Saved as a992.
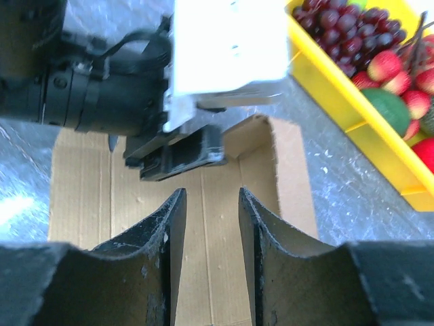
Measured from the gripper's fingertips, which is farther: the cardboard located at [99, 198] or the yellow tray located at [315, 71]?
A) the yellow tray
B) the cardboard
A
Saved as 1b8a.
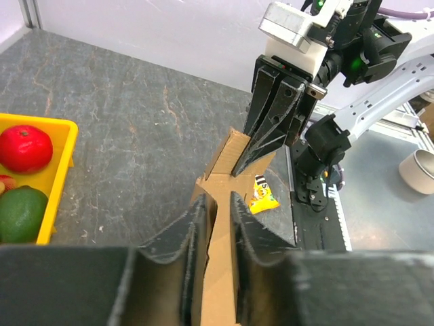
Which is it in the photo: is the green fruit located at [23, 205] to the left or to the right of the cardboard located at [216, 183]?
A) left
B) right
A
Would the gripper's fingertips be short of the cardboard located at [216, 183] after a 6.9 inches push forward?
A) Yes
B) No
B
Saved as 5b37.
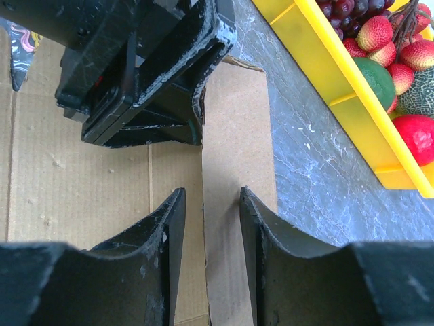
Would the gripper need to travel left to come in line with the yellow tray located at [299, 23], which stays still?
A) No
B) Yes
A
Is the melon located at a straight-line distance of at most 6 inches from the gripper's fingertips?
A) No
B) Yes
A
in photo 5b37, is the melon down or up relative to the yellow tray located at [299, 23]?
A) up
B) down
B
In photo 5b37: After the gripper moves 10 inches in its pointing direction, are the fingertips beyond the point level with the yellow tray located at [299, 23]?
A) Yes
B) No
A
